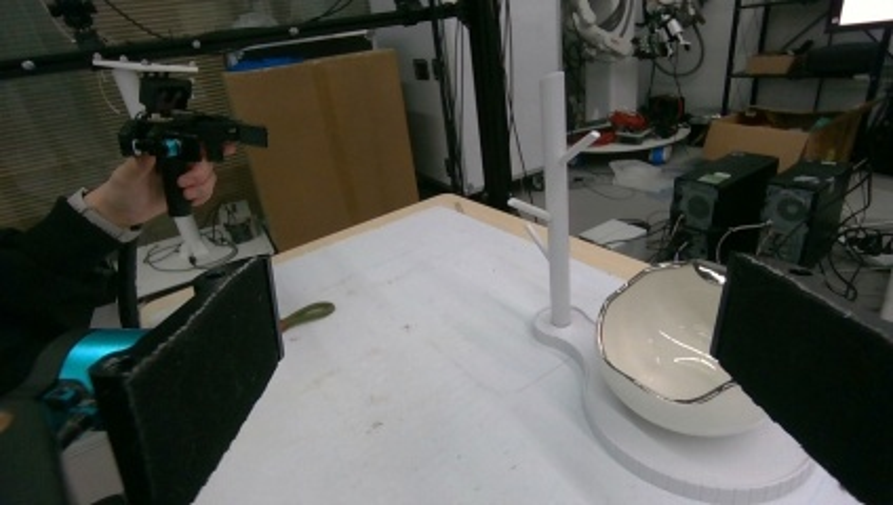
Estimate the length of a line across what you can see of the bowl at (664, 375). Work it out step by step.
True span: about 13.0 cm
Opposite edges: (646, 270), (694, 433)
Apparent span = sqrt((694 - 646)^2 + (433 - 270)^2) = 170 px
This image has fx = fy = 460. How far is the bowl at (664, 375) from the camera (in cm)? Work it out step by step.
Depth = focal length * true span / apparent span = 460 * 13.0 / 170 = 35.2 cm
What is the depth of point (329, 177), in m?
2.083
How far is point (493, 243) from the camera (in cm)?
70.2
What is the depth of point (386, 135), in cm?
213.4
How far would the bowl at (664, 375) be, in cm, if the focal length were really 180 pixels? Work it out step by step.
Depth = focal length * true span / apparent span = 180 * 13.0 / 170 = 13.8 cm
